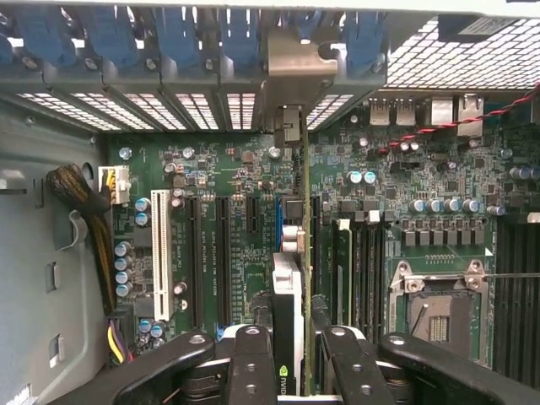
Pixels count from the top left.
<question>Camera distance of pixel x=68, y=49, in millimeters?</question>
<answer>Around 108 mm.</answer>
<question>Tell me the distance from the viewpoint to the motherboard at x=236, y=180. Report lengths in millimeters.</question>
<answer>Somewhere near 229 mm.</answer>
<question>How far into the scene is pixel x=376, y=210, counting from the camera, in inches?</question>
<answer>Pixel x=376, y=210 sits about 9.2 in away.</answer>
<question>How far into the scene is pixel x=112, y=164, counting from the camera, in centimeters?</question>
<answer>About 22.4 cm.</answer>
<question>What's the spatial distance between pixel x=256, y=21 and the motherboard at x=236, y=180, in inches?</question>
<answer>Roughly 5.2 in in a straight line.</answer>
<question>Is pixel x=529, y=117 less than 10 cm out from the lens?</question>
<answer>no</answer>
